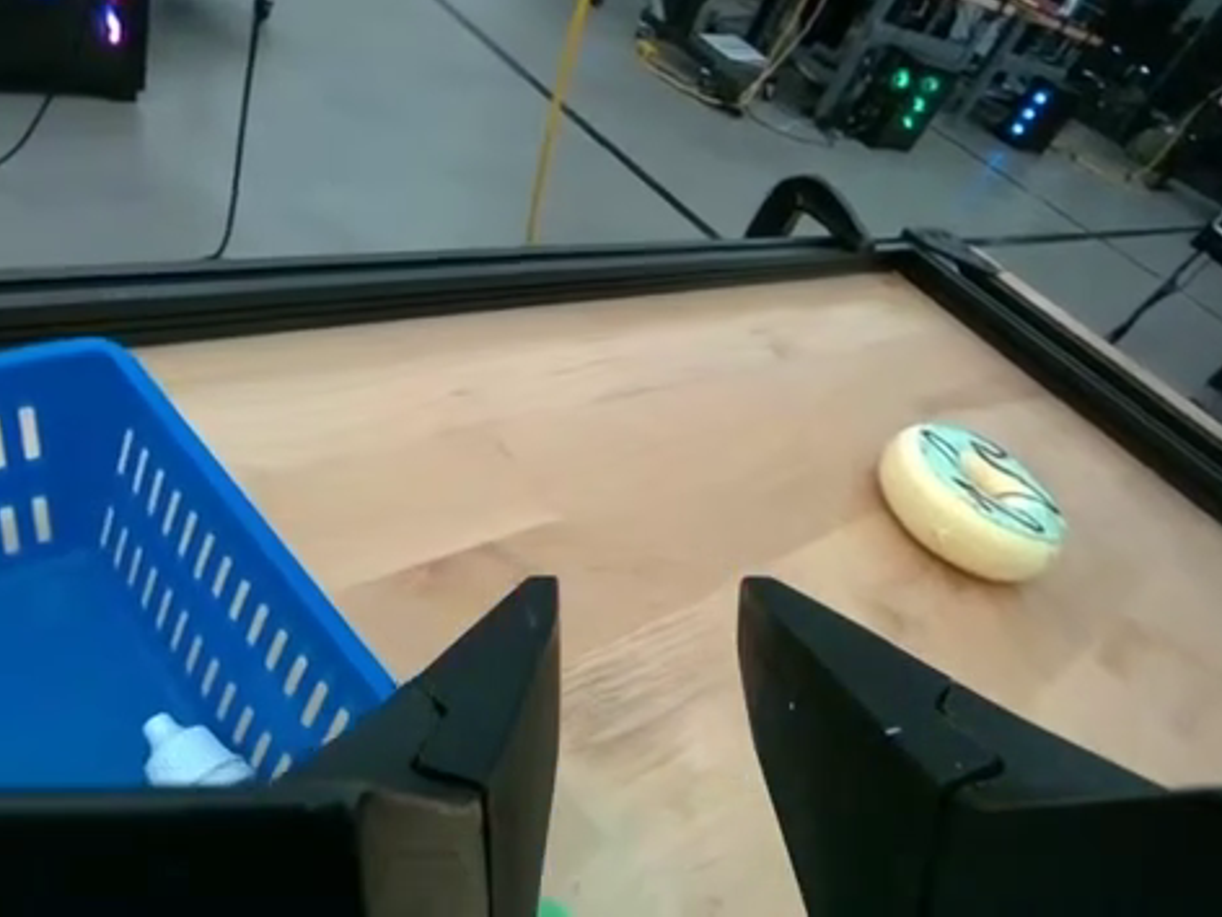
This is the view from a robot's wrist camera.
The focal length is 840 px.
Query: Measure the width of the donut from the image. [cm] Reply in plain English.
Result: Maybe 7.9 centimetres.
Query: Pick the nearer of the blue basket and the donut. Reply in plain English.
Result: It's the blue basket.
